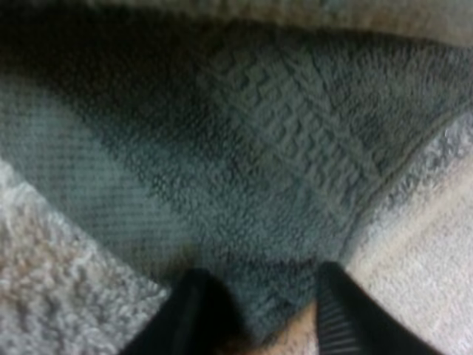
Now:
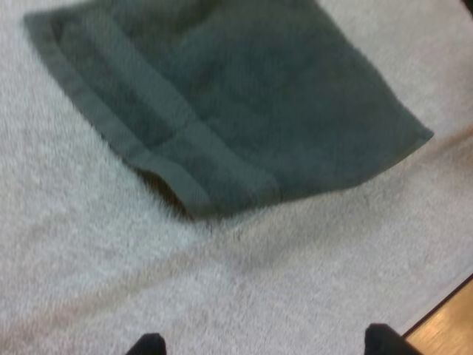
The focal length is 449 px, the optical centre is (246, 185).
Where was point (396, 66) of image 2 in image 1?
out of view
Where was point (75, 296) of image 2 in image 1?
out of view
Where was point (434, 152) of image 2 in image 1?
out of view
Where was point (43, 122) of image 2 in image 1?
out of view
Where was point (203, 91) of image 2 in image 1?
out of view
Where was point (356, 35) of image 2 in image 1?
out of view
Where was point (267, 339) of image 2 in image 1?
out of view
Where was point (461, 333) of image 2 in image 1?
out of view
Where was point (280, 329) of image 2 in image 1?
out of view
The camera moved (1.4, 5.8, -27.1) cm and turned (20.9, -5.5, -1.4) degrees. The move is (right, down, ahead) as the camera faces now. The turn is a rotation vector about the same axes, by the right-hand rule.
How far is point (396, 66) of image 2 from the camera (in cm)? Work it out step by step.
Match in image 1: out of view, so can't triangulate
Depth by eye ~ 48.4 cm
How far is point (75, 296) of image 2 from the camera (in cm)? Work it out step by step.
Match in image 1: out of view, so can't triangulate
Depth by eye ~ 28.8 cm
